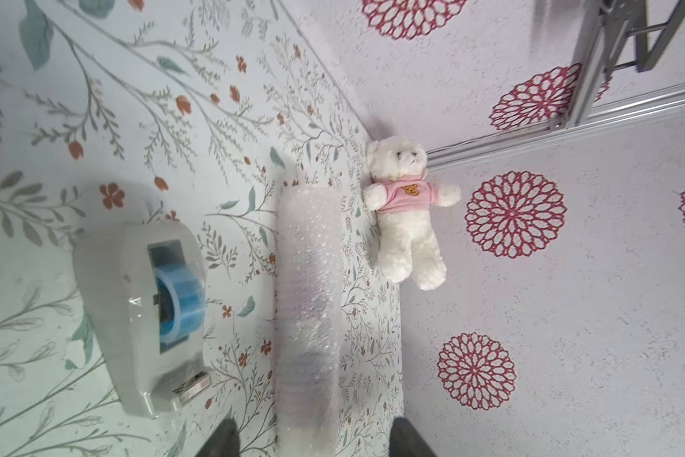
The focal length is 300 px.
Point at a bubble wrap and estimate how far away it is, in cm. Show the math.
Position in the image: (311, 225)
Opposite edges: (279, 334), (339, 336)
Size in the image = sqrt((339 - 279)^2 + (336 - 334)^2) = 60 px
Physical size ≈ 6.4 cm
Distance = focal length * physical size / size in the image = 300 * 6.4 / 60 = 32.0 cm
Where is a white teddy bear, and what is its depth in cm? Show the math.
Position in the image: (400, 197)
Opposite edges: (394, 282), (419, 144)
Size in the image = sqrt((419 - 394)^2 + (282 - 144)^2) = 140 px
Physical size ≈ 28.6 cm
Distance = focal length * physical size / size in the image = 300 * 28.6 / 140 = 61.3 cm
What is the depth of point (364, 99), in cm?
63.1
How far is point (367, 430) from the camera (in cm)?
52.5
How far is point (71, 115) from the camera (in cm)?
17.4
